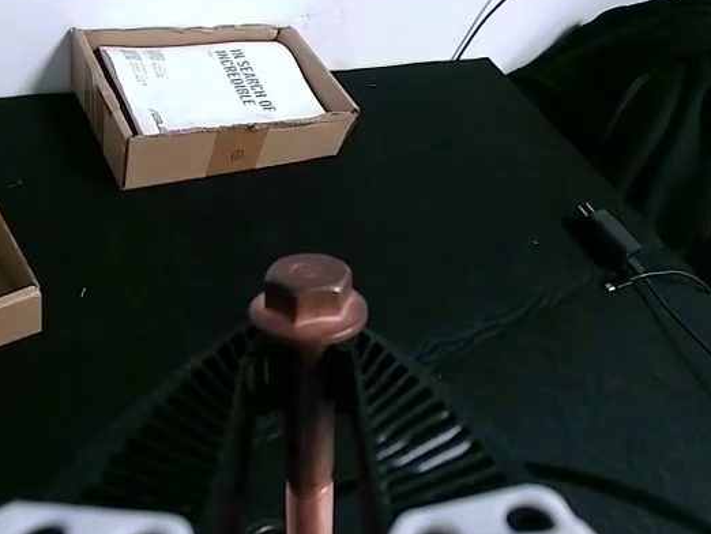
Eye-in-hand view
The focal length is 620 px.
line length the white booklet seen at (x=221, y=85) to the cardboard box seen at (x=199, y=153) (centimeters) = 5.6
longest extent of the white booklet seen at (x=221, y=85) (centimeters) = 13.4
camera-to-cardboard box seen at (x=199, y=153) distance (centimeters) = 39.6
